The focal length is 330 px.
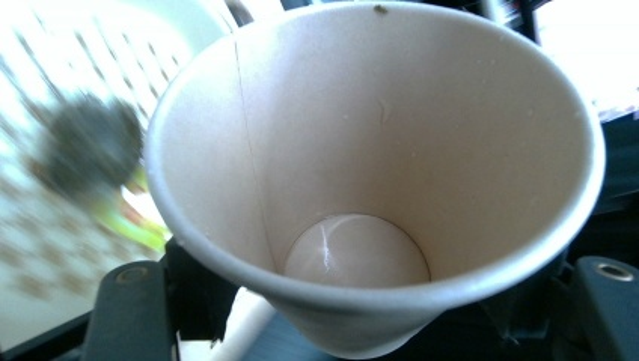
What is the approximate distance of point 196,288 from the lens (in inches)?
2.76

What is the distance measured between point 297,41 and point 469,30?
0.149 ft

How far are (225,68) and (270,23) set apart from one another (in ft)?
0.058

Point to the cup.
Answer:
(421,136)

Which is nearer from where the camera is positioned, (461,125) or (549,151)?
(549,151)

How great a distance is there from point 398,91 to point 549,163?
0.051m

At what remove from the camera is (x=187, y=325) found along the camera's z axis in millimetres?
74

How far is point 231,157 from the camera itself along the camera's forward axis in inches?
3.65

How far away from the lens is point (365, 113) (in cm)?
11.9

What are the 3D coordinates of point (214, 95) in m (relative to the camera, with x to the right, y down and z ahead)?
(-0.026, -0.022, 0.083)

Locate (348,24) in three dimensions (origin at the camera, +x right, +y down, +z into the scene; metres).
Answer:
(0.008, -0.044, 0.092)

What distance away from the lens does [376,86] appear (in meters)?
0.108

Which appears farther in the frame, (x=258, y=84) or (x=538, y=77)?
(x=258, y=84)

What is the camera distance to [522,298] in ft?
0.232

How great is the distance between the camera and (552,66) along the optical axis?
69 millimetres

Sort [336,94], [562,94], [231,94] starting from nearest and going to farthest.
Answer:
[562,94], [231,94], [336,94]

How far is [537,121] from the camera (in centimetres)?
7.2
